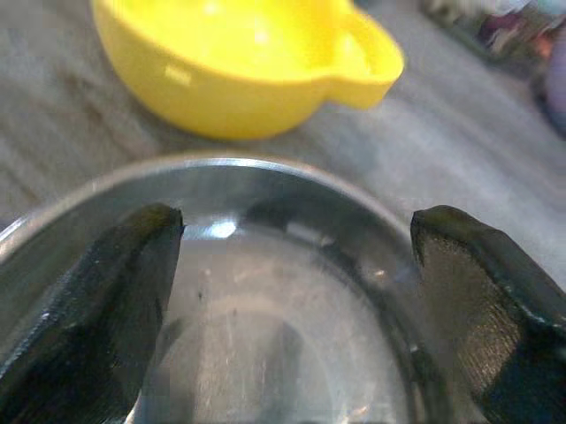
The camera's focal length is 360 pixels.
In this picture, how far from the camera is the point at x=317, y=229 (inches)? Round it. Leave out the unit. -> 5
How much depth separates the point at x=213, y=352 from the point at x=401, y=100 (inches)? Round it. Leave out the unit. -> 4
Is the camera closer to the point at x=399, y=313 than to the point at x=271, y=147? Answer yes or no. -> Yes.
distance camera the point at x=379, y=406
I need it in inches. Round it. Leave out the unit. -> 5
Quick check: how far is the point at x=78, y=267 from the point at x=379, y=406 (inches)? Round it. Leave out the unit. -> 4
Not the pixel distance, the real one: how far is the point at x=271, y=147 from the point at x=401, y=100 (inches)? Round it. Leave out the unit. -> 4
